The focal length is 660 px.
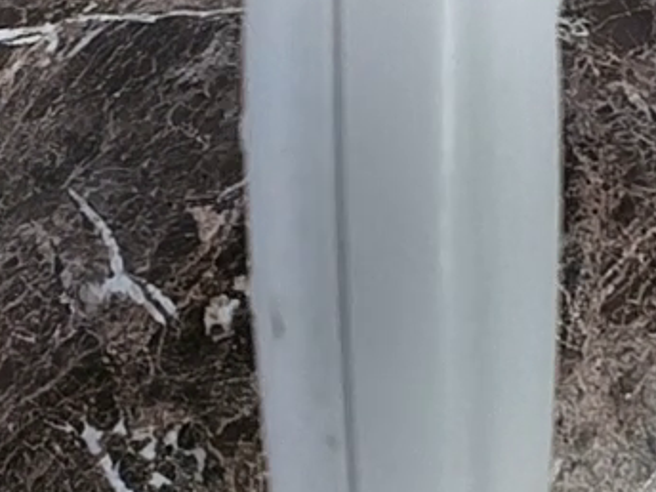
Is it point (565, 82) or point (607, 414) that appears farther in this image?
point (565, 82)

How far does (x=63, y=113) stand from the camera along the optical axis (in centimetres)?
26.3

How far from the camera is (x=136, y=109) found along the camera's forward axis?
26.1 cm

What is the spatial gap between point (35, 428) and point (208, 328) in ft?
0.259

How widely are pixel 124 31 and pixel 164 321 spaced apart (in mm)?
132

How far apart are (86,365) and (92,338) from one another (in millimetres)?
10

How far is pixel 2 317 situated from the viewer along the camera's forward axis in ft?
0.781

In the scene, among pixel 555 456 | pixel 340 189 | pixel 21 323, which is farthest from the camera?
pixel 21 323

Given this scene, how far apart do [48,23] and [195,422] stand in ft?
0.634

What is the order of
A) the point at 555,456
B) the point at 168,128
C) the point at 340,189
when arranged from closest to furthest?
1. the point at 340,189
2. the point at 555,456
3. the point at 168,128

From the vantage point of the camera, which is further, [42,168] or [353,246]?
[42,168]

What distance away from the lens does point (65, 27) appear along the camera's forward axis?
277 millimetres

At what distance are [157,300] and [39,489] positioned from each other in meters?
0.086

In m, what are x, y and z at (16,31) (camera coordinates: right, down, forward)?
(-0.152, -0.100, 0.279)

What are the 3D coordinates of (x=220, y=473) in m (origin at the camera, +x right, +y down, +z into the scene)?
(-0.039, 0.078, 0.217)

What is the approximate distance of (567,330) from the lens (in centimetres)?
22.3

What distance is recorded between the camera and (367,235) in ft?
0.126

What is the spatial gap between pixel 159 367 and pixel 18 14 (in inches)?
7.34

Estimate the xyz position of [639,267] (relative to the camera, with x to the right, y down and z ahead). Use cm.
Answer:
(11.8, 0.9, 22.8)

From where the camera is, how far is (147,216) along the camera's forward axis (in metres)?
0.246

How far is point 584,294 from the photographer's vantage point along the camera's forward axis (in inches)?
8.92

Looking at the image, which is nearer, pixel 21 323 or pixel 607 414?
pixel 607 414

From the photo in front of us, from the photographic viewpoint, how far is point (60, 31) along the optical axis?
27.6 cm
